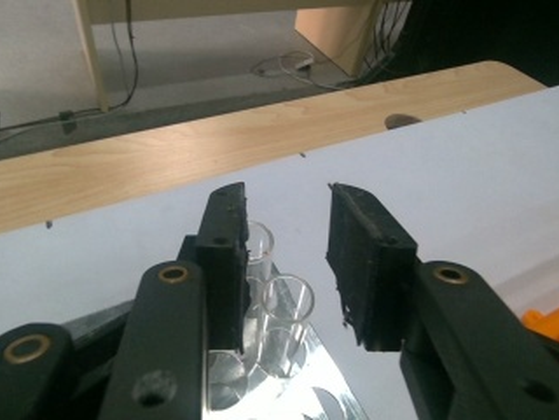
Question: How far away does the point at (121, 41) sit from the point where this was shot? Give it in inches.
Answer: In camera coordinates, the point at (121, 41) has a depth of 72.3 in.

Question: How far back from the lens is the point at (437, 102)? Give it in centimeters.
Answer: From the lens, the point at (437, 102) is about 45.8 cm away.

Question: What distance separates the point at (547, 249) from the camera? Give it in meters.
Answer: In this image, the depth of the point at (547, 249) is roughly 0.291 m.

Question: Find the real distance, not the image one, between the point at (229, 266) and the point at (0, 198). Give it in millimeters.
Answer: In the real scene, the point at (229, 266) and the point at (0, 198) are separated by 281 mm, point to point.

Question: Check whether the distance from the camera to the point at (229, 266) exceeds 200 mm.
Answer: no

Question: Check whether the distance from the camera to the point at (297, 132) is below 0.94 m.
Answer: yes

